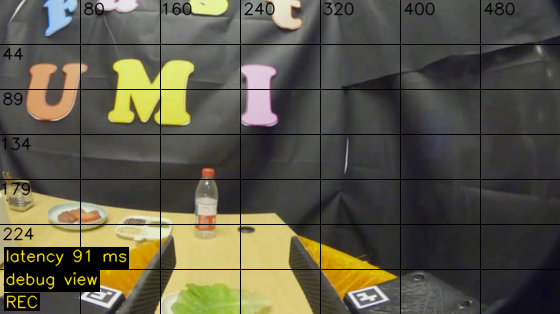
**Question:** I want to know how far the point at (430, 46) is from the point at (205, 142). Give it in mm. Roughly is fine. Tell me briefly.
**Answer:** Straight line: 984 mm.

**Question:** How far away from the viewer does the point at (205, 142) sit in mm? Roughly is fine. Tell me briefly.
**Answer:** Depth: 951 mm.

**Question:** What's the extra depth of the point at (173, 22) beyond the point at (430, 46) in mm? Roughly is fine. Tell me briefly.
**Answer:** 228 mm more distance.

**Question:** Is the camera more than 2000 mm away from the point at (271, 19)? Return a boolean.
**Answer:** false

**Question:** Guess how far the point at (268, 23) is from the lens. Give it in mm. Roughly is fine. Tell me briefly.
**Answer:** I'd say 987 mm.

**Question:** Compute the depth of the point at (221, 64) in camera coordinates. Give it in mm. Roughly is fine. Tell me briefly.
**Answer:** It's roughly 948 mm from the lens.

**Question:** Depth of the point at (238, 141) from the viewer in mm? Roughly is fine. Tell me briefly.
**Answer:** The camera is 1002 mm from the point at (238, 141).

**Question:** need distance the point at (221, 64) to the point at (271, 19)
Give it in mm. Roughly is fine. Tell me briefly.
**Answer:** I get 387 mm.

